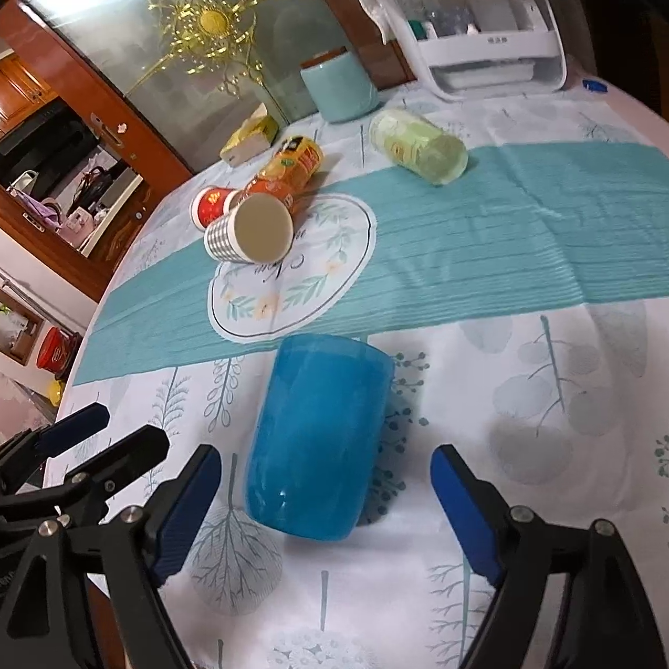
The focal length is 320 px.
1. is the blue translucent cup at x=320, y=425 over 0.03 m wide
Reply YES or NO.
YES
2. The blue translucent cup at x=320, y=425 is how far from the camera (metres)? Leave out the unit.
0.145
